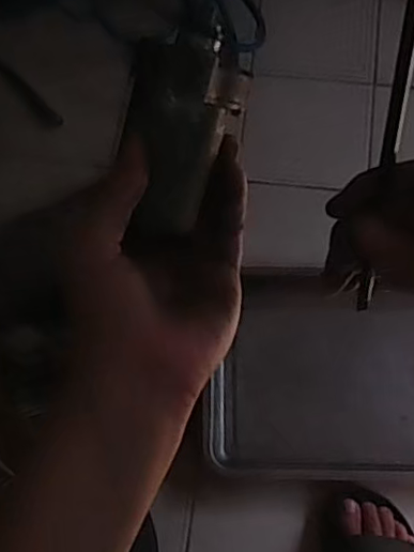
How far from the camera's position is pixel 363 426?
85.1 cm

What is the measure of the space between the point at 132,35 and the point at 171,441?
1024 mm

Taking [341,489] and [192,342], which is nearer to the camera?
[192,342]

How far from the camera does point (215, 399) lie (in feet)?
2.76

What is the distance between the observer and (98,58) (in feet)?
3.83

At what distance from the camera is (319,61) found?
3.651 feet

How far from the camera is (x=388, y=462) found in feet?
2.75

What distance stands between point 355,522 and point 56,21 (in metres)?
0.96

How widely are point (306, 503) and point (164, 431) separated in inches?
22.49

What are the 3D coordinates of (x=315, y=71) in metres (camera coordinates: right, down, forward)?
(0.174, -0.331, 1.112)

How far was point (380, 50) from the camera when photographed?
1.09 meters

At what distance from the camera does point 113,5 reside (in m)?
1.19

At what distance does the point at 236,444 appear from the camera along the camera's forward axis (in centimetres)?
83.3

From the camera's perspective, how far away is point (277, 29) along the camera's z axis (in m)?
1.13

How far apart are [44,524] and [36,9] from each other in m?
1.06

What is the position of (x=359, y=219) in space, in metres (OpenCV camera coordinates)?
(0.074, -0.026, 0.324)

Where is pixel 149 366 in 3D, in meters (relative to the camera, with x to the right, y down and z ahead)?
(-0.028, 0.044, 0.299)

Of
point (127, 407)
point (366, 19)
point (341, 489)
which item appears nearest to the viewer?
point (127, 407)

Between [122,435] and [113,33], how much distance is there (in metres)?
1.04

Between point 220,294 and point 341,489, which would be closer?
point 220,294

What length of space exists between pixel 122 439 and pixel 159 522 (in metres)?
0.55

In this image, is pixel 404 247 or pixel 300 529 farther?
pixel 300 529

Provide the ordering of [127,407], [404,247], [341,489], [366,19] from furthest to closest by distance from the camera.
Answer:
[366,19] → [341,489] → [404,247] → [127,407]
